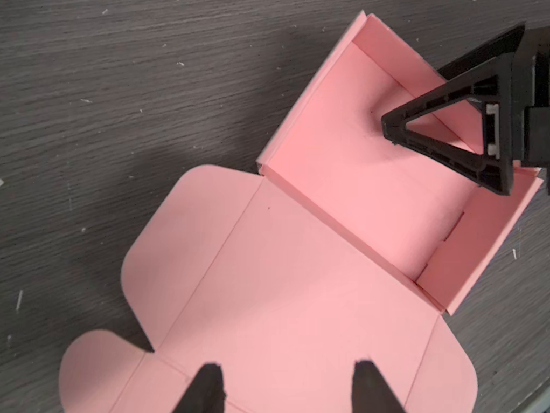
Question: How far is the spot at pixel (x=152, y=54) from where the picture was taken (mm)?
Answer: It's roughly 229 millimeters from the lens.

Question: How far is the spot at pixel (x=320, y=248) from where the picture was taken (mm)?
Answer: It's roughly 202 millimeters from the lens.

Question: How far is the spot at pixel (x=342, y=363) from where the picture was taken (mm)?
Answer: It's roughly 202 millimeters from the lens.

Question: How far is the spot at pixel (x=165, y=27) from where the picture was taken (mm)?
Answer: It's roughly 234 millimeters from the lens.

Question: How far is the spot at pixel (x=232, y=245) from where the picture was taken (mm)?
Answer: It's roughly 188 millimeters from the lens.

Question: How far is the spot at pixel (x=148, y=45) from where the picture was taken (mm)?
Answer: It's roughly 229 millimeters from the lens.

